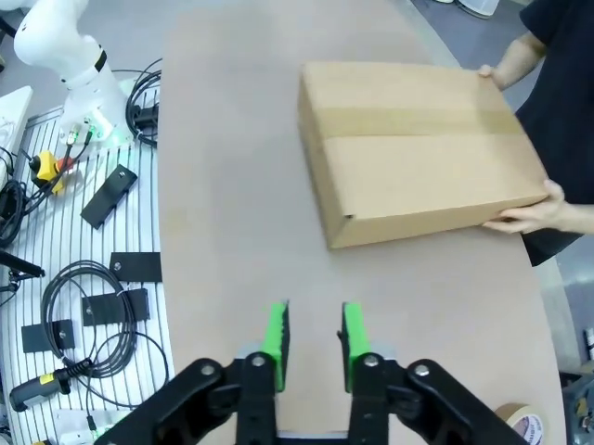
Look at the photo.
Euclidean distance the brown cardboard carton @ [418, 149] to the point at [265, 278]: 27.0 cm.
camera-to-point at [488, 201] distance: 38.2 cm.
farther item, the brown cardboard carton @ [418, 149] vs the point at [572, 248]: The point at [572, 248].
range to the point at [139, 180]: 67.9 cm.
